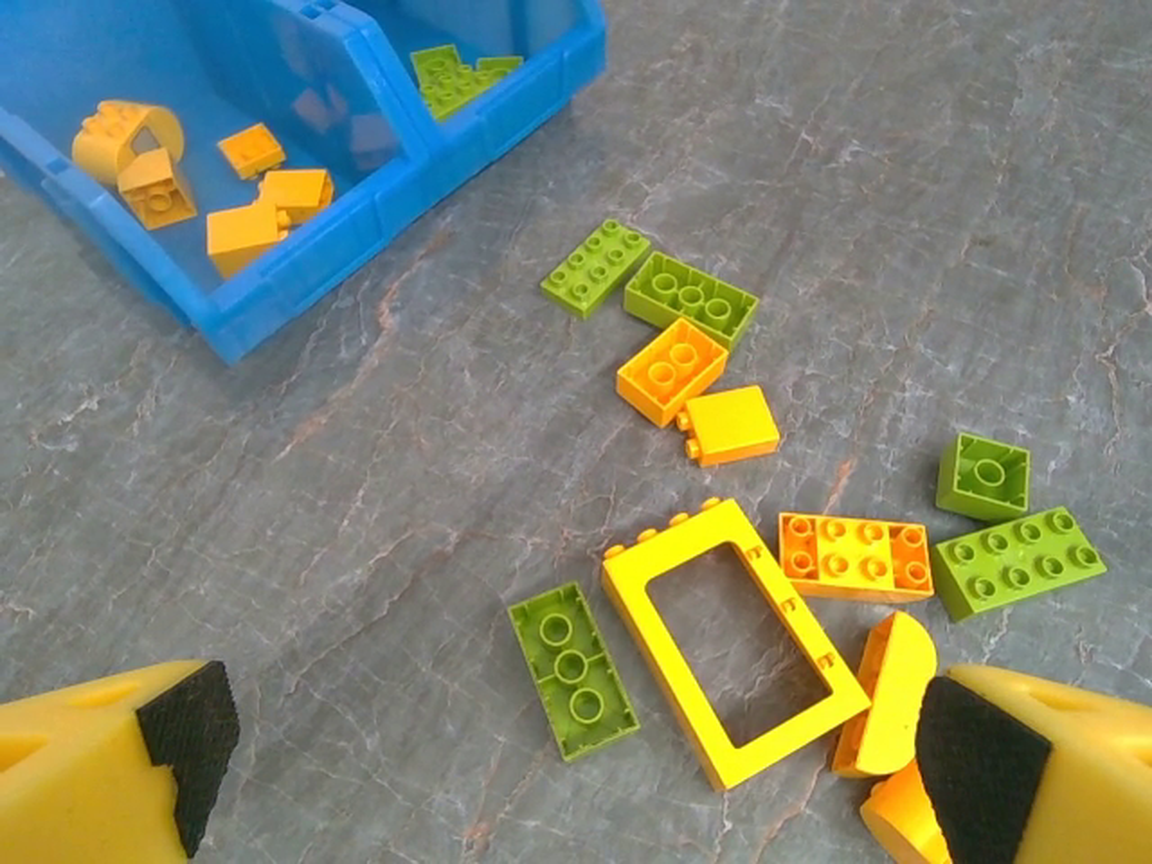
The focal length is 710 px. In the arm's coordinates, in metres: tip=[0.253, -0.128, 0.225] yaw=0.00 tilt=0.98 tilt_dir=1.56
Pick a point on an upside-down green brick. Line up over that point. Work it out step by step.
Upside-down green brick: at (573, 670)
Where the gripper would land: (583, 794)
Gap right in the picture ~ -0.003 m
Gap up in the picture ~ 0.045 m
Picture right, in the arm's axes = (cos(yaw), sin(yaw)) = (cos(0.00), sin(0.00)) = (1.000, 0.000)
Picture up, in the arm's axes = (-sin(yaw), cos(yaw)) = (0.000, 1.000)
Move = gap right * picture right + gap up * picture up = -0.003 * (1.000, 0.000) + 0.045 * (0.000, 1.000) = (-0.003, 0.045) m
Target = tip + move = (0.253, -0.128) + (-0.003, 0.045) = (0.250, -0.083) m
Distance to move = sqrt((-0.003)**2 + 0.045**2) = 0.045 m
Lined up to begin with (within 0.02 m)? 0.045 >= 0.02, so no
